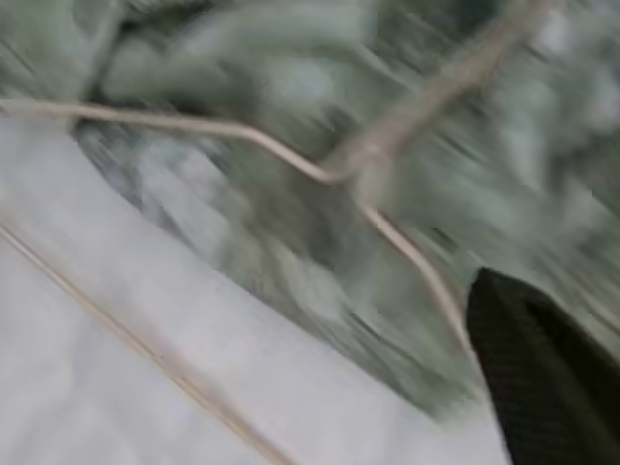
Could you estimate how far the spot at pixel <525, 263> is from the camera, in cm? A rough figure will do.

Roughly 26 cm.

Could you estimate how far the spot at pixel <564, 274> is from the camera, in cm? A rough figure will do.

Roughly 27 cm.

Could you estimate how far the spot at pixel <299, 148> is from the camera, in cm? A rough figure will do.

Roughly 29 cm.

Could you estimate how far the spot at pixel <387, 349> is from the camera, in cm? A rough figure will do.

Roughly 29 cm.

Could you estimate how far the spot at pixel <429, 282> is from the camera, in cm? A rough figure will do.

Roughly 28 cm.

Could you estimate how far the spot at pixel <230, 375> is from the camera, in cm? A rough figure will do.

Roughly 34 cm.

